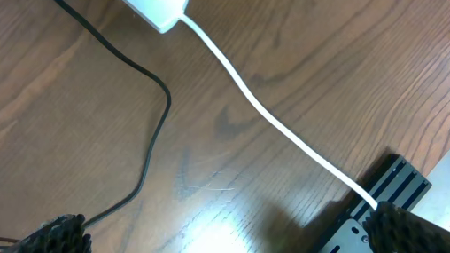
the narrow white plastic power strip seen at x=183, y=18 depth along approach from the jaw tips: 31 centimeters
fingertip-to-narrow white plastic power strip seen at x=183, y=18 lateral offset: Left by 4 centimeters
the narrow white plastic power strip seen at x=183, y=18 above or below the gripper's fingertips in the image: Above
